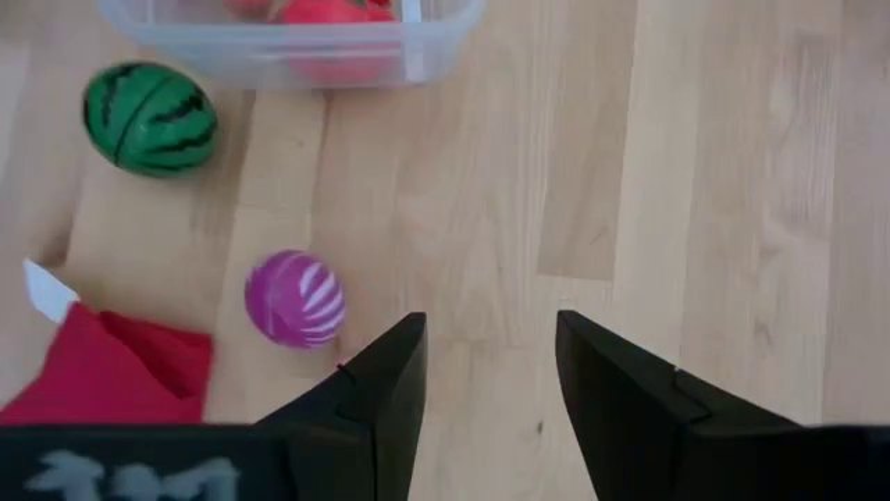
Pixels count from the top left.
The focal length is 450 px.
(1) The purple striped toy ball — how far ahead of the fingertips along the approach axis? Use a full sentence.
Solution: Along where the gripper points, the separation between its tips and the purple striped toy ball is 0.105 metres.
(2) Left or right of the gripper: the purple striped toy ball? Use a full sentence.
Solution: To center on the purple striped toy ball, the arm must translate left.
